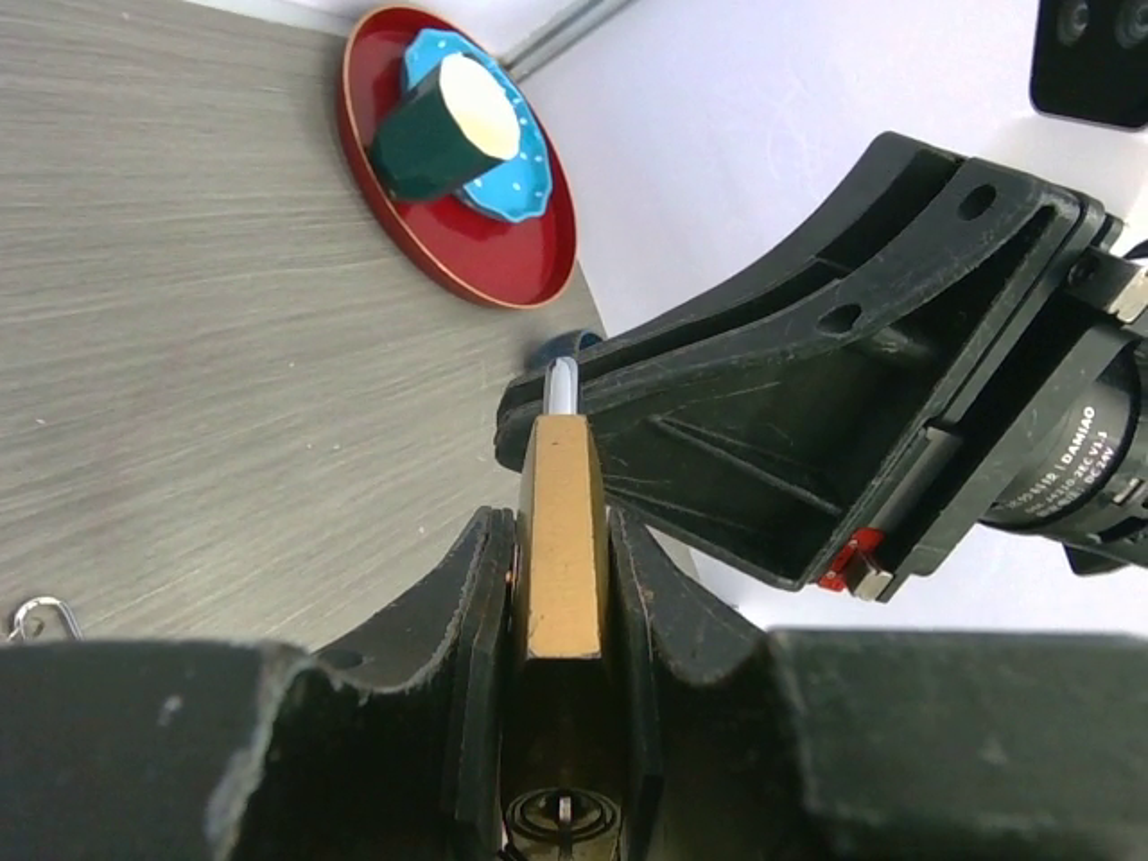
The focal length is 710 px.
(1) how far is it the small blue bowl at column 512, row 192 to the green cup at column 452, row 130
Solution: Roughly 21.5 centimetres
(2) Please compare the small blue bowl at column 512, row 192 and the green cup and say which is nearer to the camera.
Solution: The green cup
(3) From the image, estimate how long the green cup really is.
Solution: Roughly 12.2 centimetres
